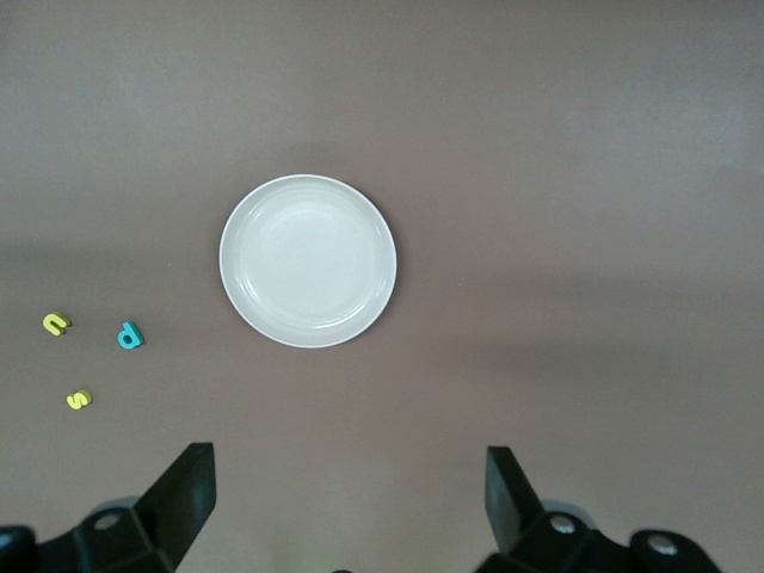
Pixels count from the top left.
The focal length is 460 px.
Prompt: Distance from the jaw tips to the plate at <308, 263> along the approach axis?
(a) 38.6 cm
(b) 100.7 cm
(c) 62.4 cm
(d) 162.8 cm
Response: (a)

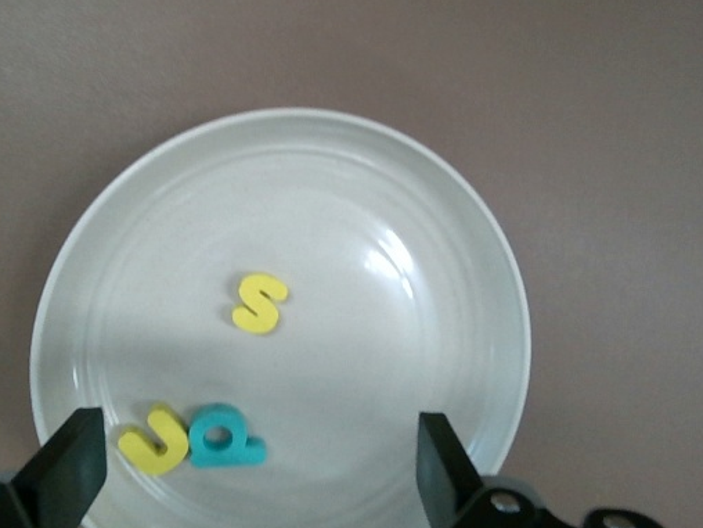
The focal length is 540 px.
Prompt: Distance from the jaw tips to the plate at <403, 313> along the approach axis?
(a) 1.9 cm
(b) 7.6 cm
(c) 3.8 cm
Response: (b)

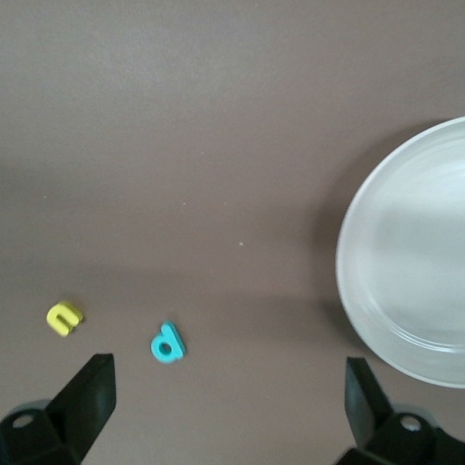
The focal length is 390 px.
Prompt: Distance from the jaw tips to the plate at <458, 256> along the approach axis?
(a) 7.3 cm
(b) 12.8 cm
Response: (b)

